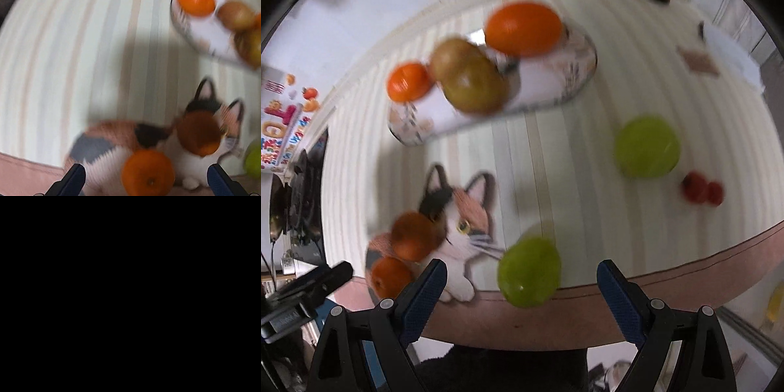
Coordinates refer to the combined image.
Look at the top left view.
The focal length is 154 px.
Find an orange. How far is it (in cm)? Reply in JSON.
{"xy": [148, 176], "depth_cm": 15.1}
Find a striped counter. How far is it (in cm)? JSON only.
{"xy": [69, 50], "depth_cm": 19.1}
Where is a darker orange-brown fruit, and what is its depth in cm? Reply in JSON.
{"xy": [199, 133], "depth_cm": 15.8}
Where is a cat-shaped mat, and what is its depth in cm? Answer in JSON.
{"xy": [157, 146], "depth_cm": 19.9}
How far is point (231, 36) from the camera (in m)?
0.210
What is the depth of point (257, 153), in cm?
18.5
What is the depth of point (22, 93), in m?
0.181
